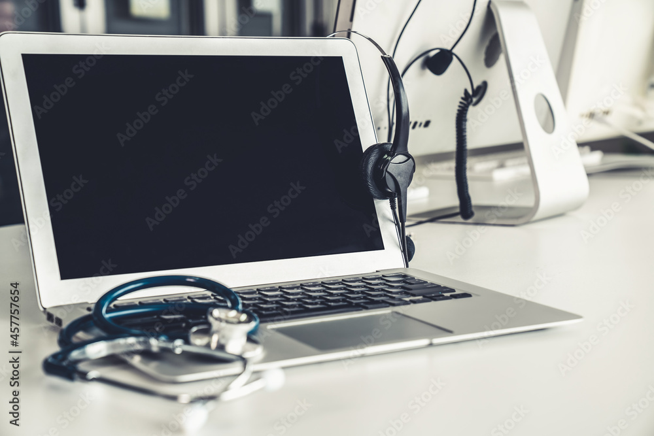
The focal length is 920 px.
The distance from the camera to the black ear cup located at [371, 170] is 0.858 metres.
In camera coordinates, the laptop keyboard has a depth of 0.737 metres.
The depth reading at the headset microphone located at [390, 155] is 0.863 metres.
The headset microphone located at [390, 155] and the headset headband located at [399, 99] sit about 0.068 metres from each other.
